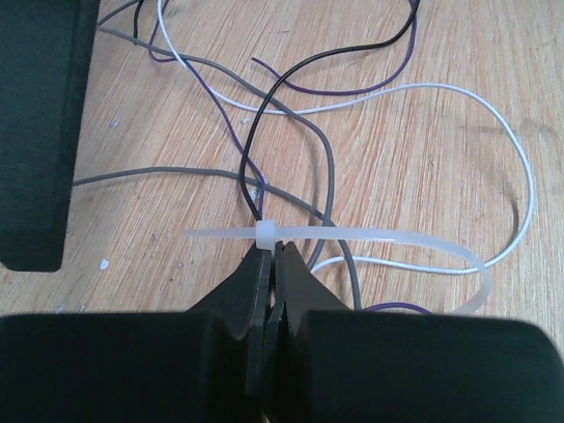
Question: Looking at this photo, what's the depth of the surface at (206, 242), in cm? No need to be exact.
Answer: 20 cm

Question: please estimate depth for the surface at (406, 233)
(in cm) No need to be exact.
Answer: 18 cm

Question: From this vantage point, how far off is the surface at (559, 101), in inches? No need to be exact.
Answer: 8 in

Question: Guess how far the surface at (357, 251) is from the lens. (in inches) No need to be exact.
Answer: 7 in

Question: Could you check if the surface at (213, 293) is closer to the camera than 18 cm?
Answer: yes

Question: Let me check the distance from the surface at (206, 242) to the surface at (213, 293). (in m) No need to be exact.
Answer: 0.10 m

